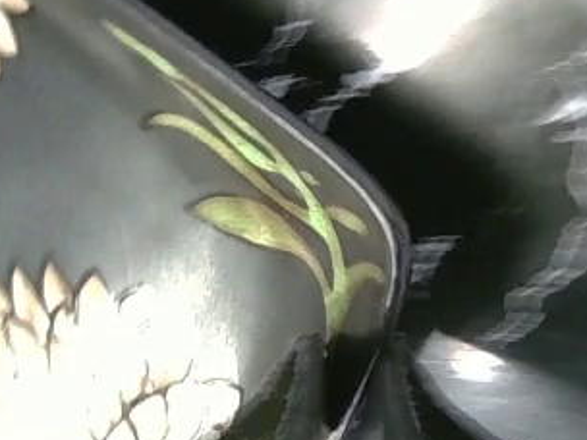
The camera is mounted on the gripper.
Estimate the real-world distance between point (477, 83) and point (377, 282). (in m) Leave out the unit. 0.042
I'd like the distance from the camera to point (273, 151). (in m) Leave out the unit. 0.156
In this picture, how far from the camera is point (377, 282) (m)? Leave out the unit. 0.141
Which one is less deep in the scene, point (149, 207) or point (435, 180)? point (435, 180)
